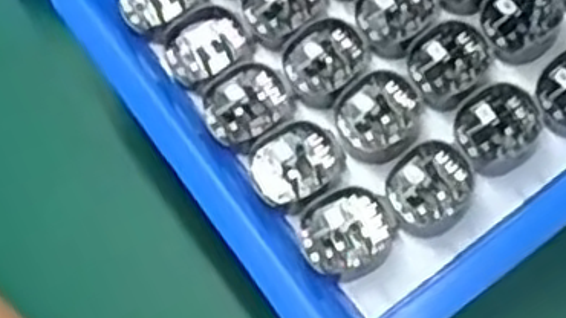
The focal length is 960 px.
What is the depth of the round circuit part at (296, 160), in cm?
29.4
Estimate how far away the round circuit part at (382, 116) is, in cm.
30.3
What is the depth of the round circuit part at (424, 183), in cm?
29.5
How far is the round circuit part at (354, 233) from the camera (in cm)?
28.8
